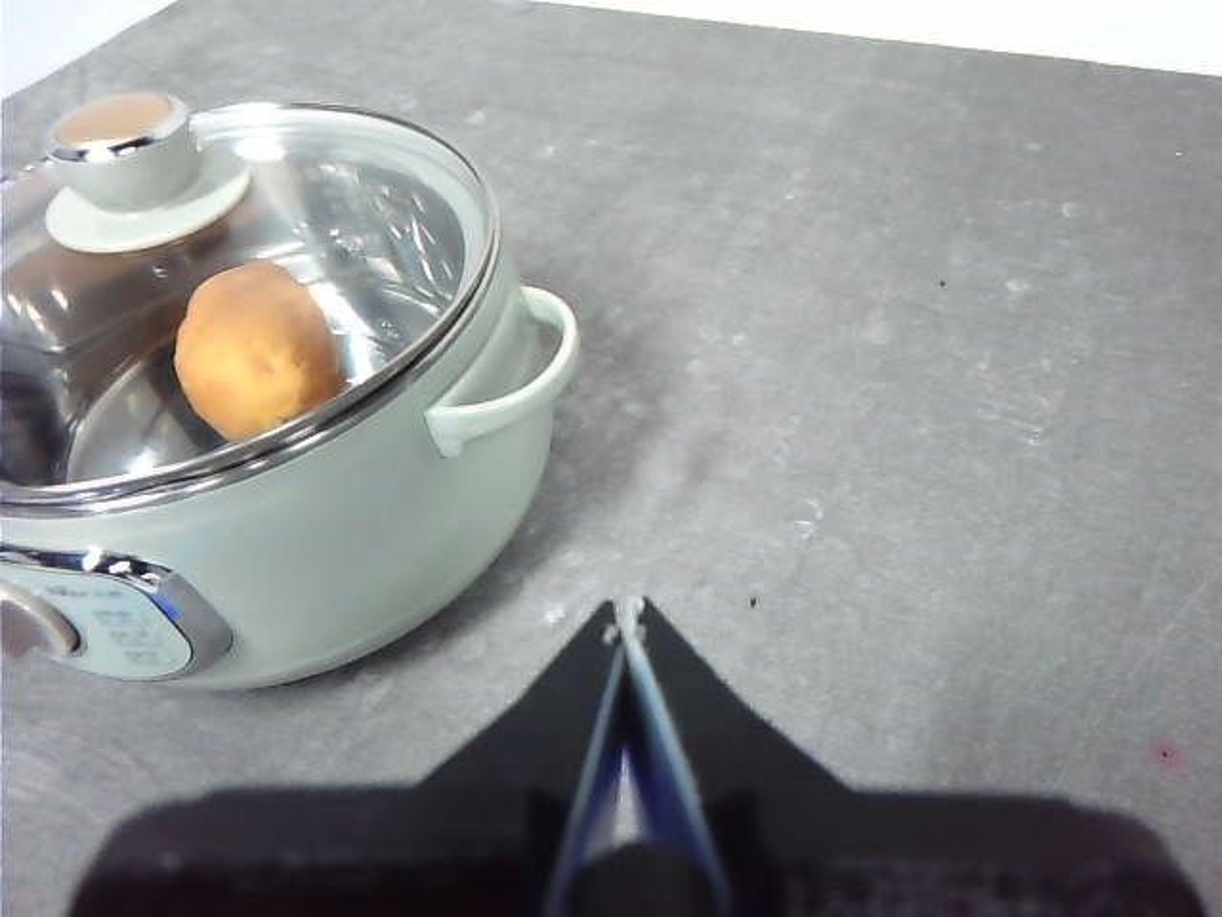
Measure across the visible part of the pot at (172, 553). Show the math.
Actual span ≈ 25.3 cm
Edges: (279, 681), (295, 106)
Apparent span = √((295 − 279)² + (681 − 106)²) = 575 px
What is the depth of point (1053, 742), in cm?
32.0
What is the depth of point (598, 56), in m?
0.710
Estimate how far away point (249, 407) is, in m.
0.349
